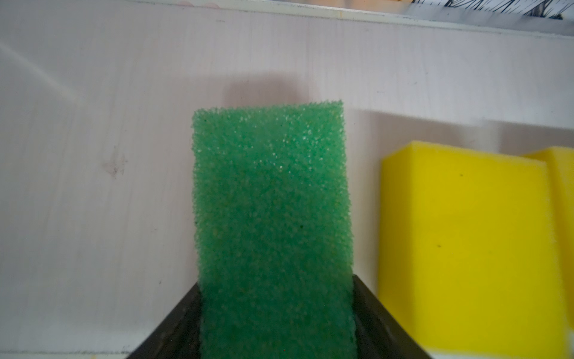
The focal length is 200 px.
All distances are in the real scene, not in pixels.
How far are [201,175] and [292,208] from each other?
0.040 meters

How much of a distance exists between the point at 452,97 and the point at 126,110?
21.6 centimetres

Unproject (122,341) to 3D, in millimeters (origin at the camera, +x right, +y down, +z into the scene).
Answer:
(-79, 79, 101)

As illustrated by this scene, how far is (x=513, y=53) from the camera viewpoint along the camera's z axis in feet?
0.493

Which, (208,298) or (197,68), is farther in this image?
(197,68)

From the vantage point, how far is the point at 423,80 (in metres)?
0.141

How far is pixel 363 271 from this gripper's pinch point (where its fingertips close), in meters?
0.052

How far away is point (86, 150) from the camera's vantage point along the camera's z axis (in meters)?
0.118

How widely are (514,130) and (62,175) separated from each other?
286 millimetres

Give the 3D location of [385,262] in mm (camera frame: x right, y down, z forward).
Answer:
(58, 45, 109)

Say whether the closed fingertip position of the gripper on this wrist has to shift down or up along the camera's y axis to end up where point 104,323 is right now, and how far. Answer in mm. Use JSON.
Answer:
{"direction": "down", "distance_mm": 20}

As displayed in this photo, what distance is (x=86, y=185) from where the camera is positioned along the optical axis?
0.114 m

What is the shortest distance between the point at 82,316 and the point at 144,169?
2.94 inches

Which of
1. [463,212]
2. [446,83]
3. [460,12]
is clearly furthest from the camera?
[460,12]

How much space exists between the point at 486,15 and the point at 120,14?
0.414 meters

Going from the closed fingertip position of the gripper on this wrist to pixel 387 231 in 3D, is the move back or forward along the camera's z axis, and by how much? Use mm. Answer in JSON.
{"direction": "forward", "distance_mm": 18}

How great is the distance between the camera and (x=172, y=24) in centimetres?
13.9

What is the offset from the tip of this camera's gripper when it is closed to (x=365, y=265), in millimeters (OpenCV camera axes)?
(50, -1, 21)

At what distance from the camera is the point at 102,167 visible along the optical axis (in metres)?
0.117

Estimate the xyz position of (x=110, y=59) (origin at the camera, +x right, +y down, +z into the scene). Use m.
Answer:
(-0.110, -0.069, 0.131)

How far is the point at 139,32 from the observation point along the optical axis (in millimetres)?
136

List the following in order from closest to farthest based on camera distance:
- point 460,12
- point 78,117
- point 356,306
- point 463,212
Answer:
point 356,306 → point 463,212 → point 78,117 → point 460,12

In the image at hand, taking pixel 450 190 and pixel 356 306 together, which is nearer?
pixel 356 306

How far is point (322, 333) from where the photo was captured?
7.7 centimetres

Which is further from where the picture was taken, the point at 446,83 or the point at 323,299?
the point at 446,83

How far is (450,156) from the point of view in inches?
3.88

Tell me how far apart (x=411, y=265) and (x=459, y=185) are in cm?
4.3
